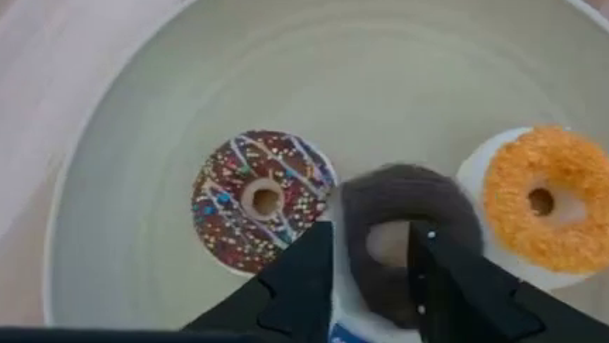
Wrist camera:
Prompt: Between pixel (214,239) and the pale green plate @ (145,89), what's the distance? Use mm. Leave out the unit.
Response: 57

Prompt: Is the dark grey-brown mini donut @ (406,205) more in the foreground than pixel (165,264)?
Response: yes

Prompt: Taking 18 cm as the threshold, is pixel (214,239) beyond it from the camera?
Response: no

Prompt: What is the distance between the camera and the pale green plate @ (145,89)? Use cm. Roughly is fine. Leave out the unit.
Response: 15

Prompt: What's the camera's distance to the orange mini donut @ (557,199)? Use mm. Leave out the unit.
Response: 126

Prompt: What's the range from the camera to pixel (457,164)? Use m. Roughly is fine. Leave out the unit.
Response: 0.15

